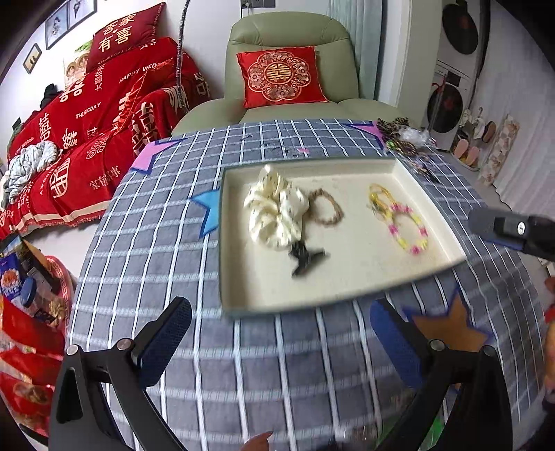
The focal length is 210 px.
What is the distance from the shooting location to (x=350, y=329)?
0.597 feet

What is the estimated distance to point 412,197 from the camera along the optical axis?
0.291 metres

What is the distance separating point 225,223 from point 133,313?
15.4 centimetres

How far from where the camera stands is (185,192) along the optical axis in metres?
0.312

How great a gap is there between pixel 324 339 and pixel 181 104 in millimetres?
1060

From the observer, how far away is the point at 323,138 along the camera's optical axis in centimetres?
41.1

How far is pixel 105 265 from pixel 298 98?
100.2cm

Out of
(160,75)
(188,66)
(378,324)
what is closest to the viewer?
(378,324)

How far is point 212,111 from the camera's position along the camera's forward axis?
0.708 metres

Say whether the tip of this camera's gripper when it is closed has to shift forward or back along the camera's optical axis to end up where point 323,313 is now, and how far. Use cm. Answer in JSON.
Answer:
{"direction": "forward", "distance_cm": 6.2}

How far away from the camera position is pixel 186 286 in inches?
8.38

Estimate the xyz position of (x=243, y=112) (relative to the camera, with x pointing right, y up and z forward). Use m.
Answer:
(-0.165, 0.570, 0.845)

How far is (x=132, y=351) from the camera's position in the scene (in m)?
0.058

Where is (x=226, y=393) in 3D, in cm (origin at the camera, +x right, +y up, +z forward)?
(-4.7, -13.7, 14.7)

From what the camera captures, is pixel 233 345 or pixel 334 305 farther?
pixel 334 305

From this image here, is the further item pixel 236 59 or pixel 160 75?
pixel 236 59

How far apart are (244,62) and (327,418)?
128.3 cm

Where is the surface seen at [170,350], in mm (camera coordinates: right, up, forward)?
(-49, -50, 76)

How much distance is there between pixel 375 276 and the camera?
0.703ft

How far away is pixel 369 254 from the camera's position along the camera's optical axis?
0.231 metres

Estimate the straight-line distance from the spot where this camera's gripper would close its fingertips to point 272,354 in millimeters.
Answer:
80

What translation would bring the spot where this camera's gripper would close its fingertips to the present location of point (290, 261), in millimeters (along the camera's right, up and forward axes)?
(12, 9, 98)

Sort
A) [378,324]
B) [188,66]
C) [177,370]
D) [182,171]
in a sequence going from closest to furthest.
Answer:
[378,324] → [177,370] → [182,171] → [188,66]

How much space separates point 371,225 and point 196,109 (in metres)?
0.829

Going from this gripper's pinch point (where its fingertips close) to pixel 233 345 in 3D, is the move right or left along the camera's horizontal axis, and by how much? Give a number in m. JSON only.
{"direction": "left", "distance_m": 0.042}

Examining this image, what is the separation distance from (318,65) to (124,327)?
4.257ft
